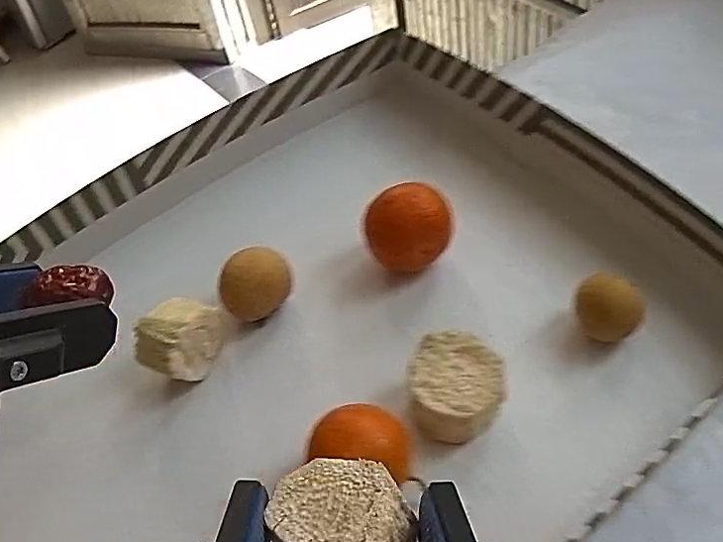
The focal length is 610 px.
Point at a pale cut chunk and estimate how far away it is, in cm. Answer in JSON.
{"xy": [452, 375], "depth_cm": 18.5}
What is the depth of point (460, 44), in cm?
98.3
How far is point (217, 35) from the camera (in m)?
1.764
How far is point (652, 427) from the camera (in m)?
0.181
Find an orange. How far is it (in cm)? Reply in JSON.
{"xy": [407, 227], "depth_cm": 21.0}
